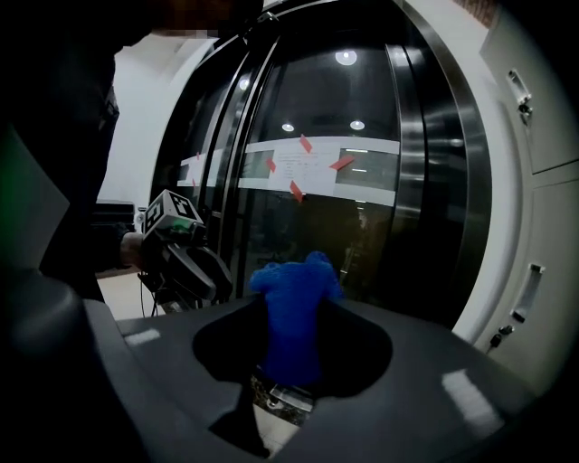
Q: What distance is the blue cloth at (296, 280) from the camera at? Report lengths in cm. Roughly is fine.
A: around 9 cm
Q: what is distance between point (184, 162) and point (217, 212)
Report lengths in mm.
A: around 867 mm
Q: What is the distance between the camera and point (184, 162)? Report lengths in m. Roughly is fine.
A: around 0.97 m
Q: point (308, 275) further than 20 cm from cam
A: no
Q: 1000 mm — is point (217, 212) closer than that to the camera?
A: yes
